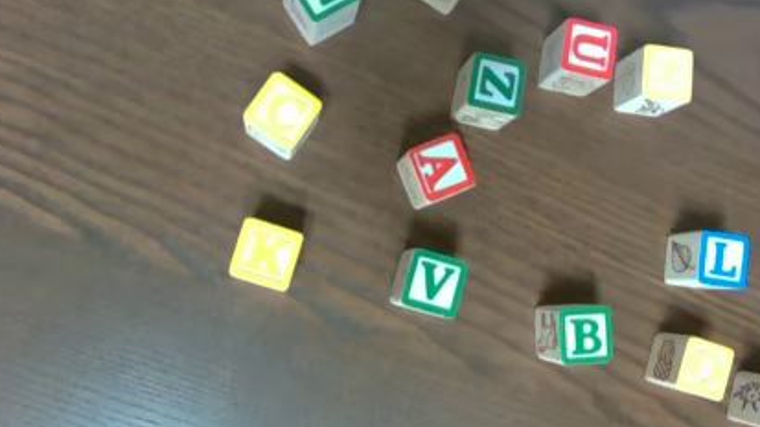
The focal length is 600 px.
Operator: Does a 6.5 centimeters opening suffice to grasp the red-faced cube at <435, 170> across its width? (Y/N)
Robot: Y.
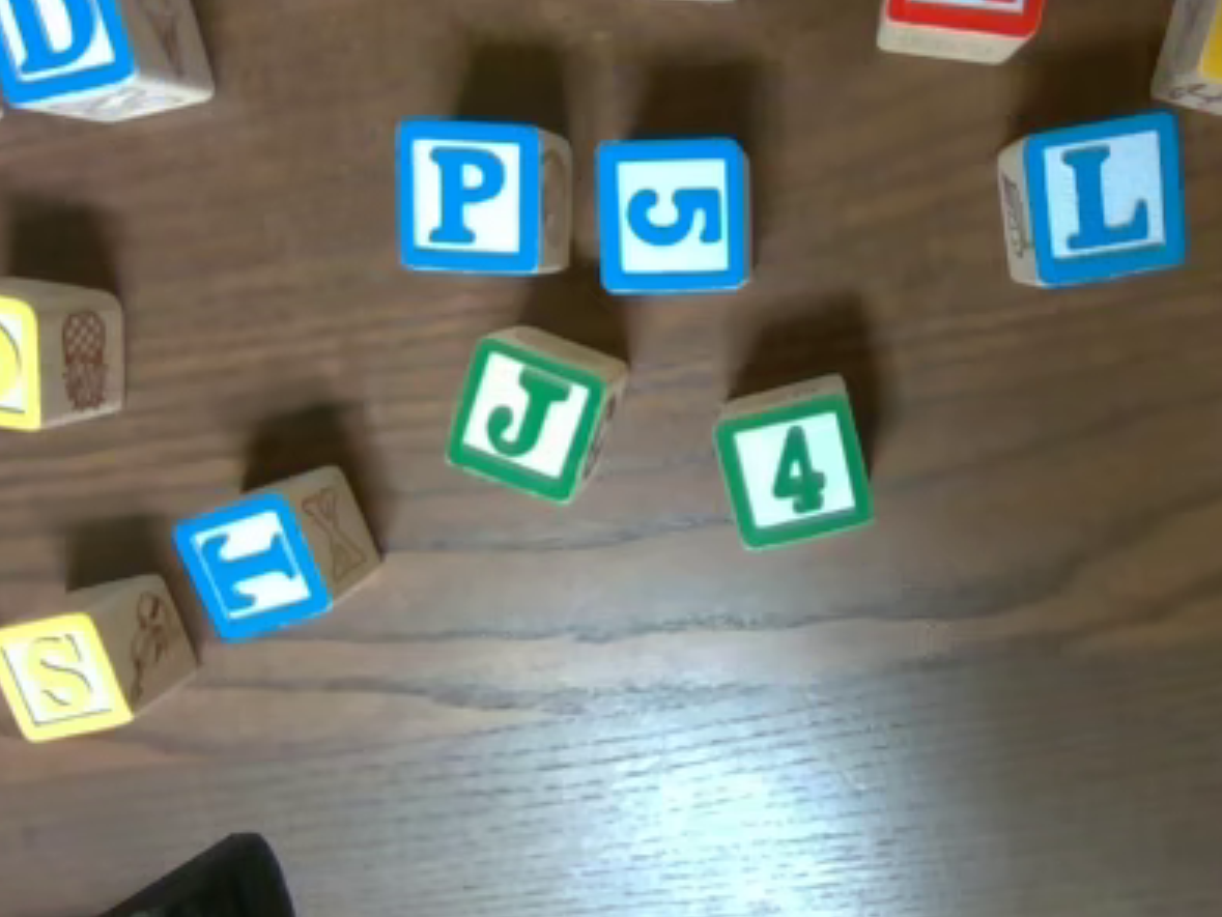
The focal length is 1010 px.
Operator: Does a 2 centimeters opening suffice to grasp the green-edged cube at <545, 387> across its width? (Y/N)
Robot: N.
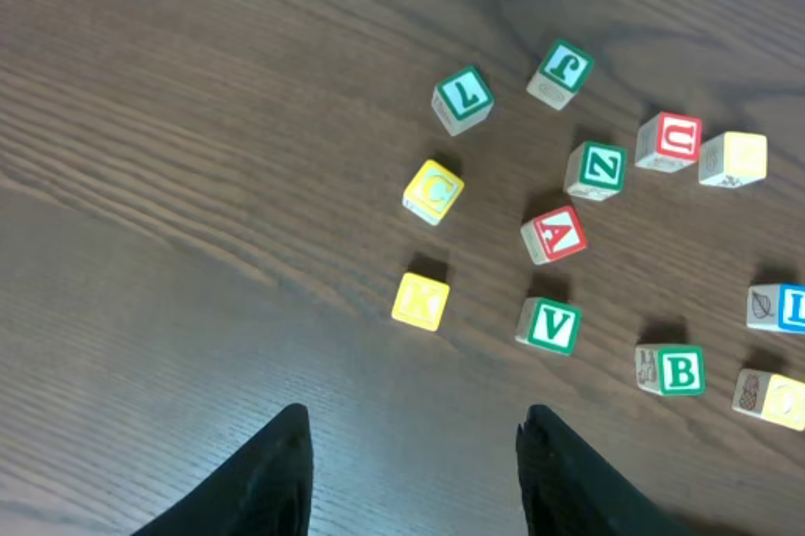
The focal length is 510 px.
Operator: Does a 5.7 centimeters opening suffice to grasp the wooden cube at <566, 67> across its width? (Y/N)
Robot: Y.
